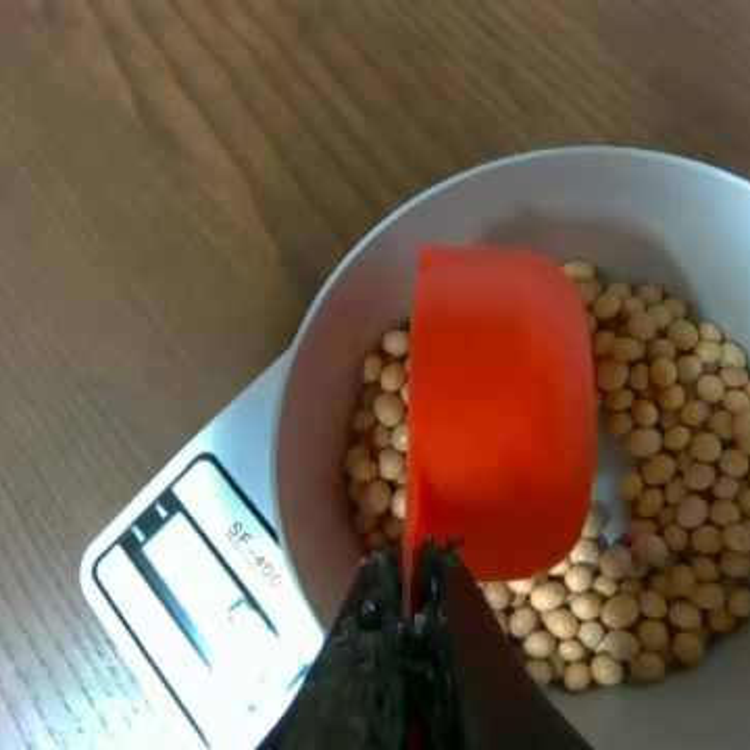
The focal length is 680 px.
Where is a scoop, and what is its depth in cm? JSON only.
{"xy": [503, 413], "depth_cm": 10.3}
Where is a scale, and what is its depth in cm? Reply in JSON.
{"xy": [192, 592], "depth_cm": 19.7}
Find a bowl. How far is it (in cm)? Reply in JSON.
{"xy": [682, 228], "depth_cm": 14.7}
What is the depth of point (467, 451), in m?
0.102
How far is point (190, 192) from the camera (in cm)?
24.7
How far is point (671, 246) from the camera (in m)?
0.153
